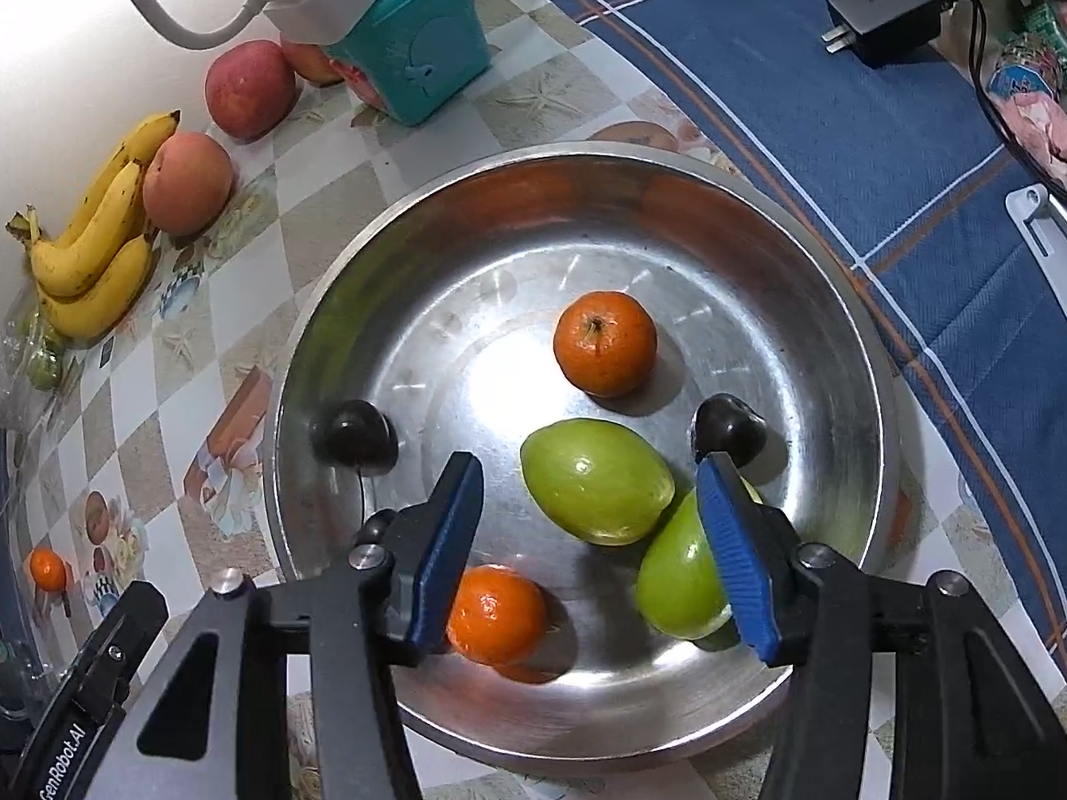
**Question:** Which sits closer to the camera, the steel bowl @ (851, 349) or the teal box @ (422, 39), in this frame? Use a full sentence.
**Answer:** From the camera's viewpoint, the closer of the steel bowl @ (851, 349) and the teal box @ (422, 39) is the steel bowl.

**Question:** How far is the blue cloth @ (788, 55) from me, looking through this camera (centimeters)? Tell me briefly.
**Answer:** The blue cloth @ (788, 55) is at a depth of 23.4 cm.

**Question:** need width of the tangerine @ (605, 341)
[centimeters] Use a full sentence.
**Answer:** To grasp the tangerine @ (605, 341), the gripper must open about 3.6 cm.

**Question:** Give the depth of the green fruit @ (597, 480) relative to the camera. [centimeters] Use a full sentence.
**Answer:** The camera sees the green fruit @ (597, 480) at a depth of 14.1 cm.

